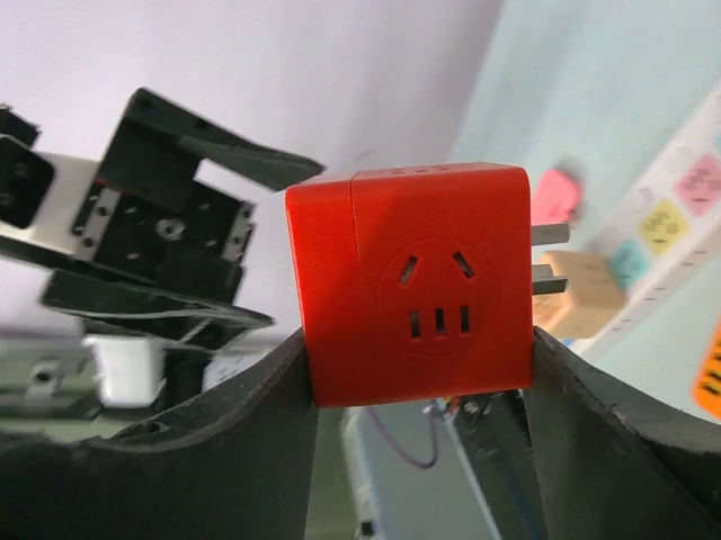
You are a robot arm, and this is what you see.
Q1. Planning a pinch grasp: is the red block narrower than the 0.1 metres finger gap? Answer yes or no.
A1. yes

